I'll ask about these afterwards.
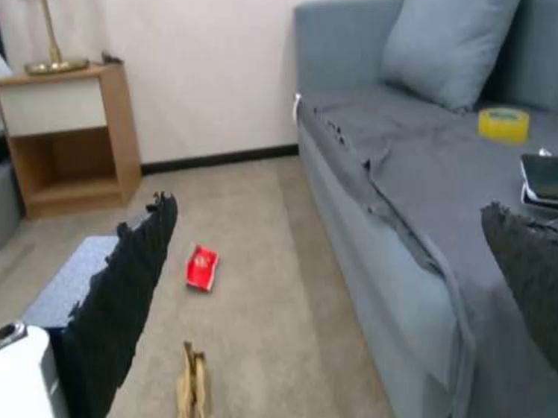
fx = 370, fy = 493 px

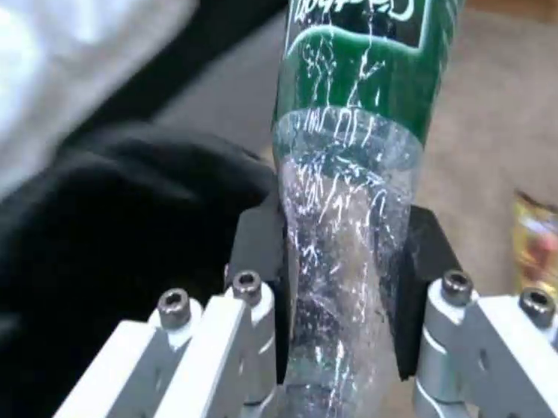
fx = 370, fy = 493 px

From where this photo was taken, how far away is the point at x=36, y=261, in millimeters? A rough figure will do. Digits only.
259
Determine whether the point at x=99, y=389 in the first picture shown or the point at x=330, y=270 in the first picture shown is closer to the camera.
point at x=99, y=389 in the first picture shown
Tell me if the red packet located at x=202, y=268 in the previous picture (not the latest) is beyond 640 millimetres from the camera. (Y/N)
Y
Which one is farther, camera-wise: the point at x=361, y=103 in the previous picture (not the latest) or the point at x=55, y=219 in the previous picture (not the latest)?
point at x=55, y=219 in the previous picture (not the latest)
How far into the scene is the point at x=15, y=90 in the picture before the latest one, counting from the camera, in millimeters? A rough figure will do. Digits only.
1432
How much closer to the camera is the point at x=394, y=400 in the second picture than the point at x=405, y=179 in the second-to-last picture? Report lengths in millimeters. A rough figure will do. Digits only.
230
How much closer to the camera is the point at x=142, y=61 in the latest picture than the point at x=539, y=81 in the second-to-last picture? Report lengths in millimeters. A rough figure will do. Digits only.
499
